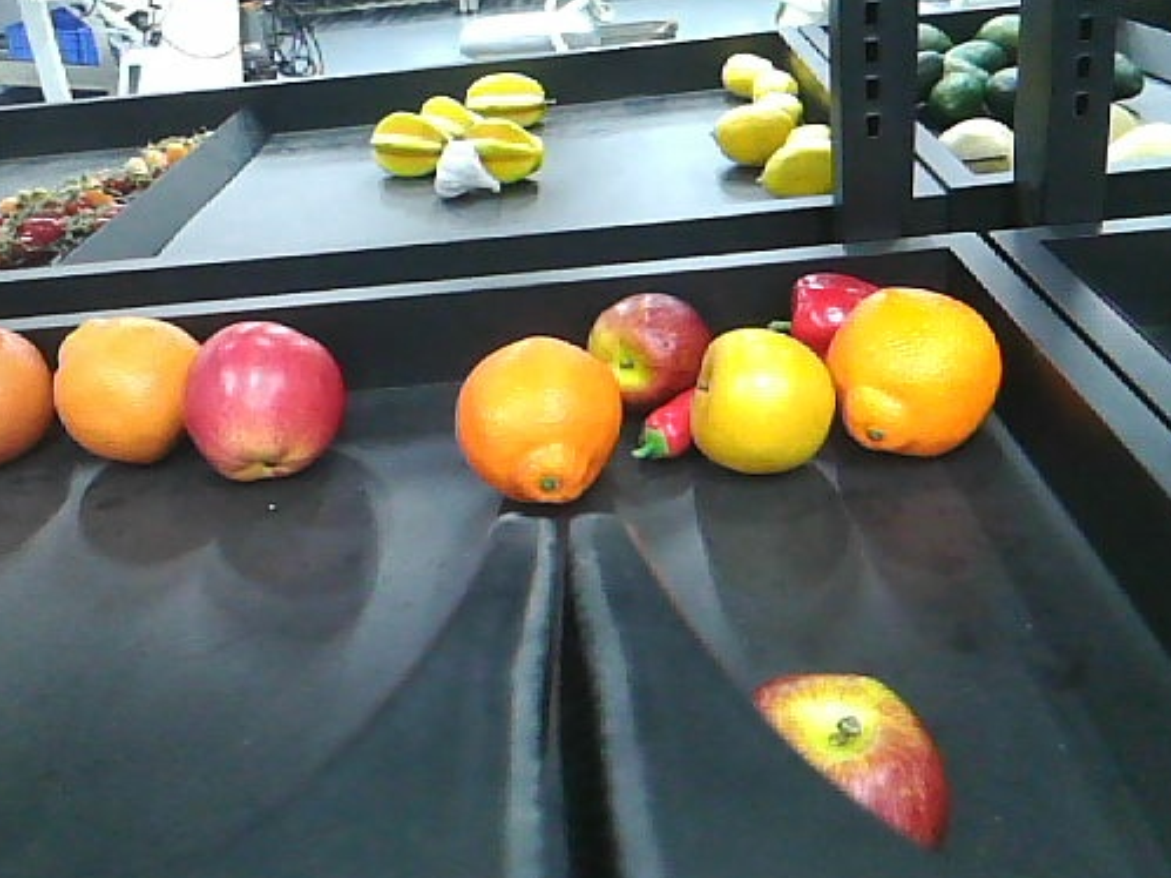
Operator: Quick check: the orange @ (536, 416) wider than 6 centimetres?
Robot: yes
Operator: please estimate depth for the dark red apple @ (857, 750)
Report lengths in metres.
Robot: 0.373
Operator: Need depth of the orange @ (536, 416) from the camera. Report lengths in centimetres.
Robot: 63.8
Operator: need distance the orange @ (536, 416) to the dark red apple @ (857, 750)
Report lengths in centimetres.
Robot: 29.9
